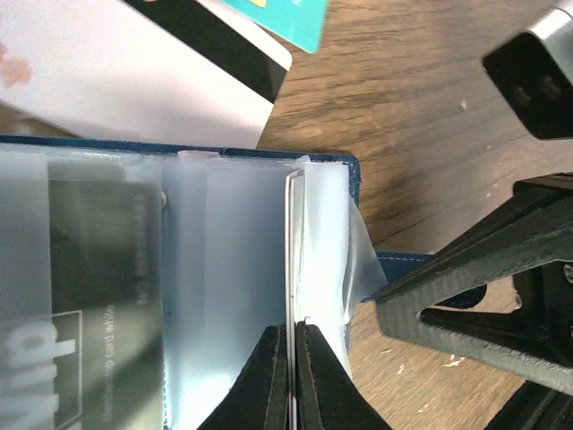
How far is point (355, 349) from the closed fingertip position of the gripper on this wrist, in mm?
73

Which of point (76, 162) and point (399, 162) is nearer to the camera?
point (76, 162)

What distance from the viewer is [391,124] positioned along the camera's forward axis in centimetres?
15.0

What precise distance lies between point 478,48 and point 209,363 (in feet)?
0.628

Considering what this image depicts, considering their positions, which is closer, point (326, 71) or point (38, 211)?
point (38, 211)

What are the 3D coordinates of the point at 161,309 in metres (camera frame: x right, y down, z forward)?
(-0.032, 0.022, 0.086)

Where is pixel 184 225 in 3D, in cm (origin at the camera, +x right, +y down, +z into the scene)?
(-2.7, 0.2, 8.9)

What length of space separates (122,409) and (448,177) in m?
0.169

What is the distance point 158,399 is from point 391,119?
13.2 cm

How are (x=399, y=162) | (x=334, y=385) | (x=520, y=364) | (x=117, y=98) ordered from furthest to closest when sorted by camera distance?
(x=399, y=162) > (x=520, y=364) > (x=117, y=98) > (x=334, y=385)

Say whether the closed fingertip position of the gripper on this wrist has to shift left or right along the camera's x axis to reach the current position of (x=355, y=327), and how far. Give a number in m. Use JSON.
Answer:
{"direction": "right", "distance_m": 0.029}

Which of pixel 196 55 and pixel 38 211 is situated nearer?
pixel 38 211

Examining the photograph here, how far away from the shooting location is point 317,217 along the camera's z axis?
11.2cm

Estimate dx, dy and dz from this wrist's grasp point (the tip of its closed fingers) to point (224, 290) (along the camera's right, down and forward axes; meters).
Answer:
(-0.019, -0.015, 0.001)

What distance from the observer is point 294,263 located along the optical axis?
0.323 feet

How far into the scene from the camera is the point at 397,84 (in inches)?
5.83

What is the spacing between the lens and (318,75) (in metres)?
0.125

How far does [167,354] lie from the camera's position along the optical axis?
0.091 metres

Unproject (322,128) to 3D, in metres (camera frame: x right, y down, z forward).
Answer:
(0.012, -0.033, 0.129)

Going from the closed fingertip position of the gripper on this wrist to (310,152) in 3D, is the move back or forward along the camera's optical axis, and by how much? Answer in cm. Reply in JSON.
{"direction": "forward", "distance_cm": 3.2}

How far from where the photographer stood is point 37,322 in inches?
2.61

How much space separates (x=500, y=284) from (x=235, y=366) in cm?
20.3

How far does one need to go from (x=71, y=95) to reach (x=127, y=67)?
0.016m

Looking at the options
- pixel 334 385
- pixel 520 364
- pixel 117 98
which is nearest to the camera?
pixel 334 385

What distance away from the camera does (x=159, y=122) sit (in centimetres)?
9.7

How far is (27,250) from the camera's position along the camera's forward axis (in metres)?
0.063
